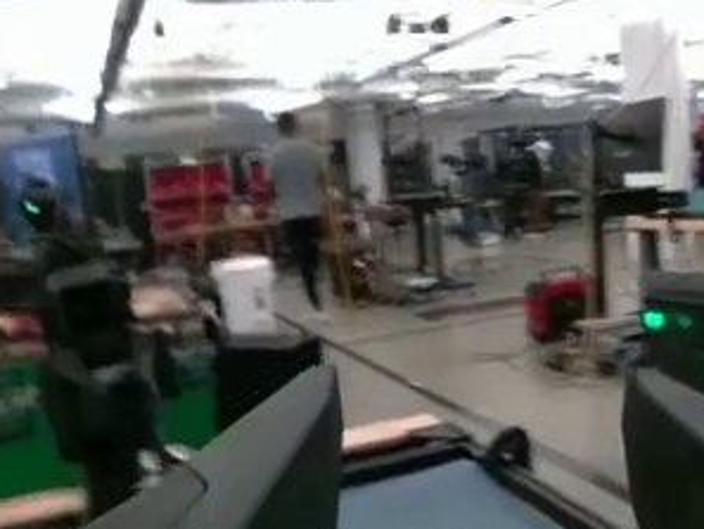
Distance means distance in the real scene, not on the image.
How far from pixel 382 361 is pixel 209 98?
2149 millimetres

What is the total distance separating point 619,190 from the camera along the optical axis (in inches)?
160.23

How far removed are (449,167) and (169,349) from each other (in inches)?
195.14

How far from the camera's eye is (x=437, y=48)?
533.9 cm

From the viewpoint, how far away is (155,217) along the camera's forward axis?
5.03 m

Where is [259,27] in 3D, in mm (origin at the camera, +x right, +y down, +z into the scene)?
(-610, -1591, 5262)

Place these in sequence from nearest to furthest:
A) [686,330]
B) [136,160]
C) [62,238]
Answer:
[62,238] < [686,330] < [136,160]

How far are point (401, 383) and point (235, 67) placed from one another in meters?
2.49

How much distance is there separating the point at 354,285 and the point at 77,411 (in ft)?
16.02

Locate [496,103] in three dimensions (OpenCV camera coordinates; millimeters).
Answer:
(1024, -1133, 5388)

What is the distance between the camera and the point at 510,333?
4959 mm

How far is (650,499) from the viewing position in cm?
9.3

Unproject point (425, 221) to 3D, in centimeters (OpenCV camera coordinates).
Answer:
(53.0, -30.2, 546.7)

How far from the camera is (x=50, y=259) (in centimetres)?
63.3

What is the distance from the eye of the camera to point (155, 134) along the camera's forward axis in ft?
17.23

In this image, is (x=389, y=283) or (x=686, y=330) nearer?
(x=686, y=330)

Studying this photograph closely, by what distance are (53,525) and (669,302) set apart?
129.64 inches

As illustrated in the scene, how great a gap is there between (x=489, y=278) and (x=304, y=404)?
542.3cm

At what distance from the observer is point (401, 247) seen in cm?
547.4

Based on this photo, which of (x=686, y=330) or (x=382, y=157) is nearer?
(x=686, y=330)

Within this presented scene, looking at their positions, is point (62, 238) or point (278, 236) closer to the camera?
point (62, 238)

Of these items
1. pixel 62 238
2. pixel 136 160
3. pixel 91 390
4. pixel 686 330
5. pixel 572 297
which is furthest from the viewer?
pixel 136 160

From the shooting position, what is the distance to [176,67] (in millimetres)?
5252
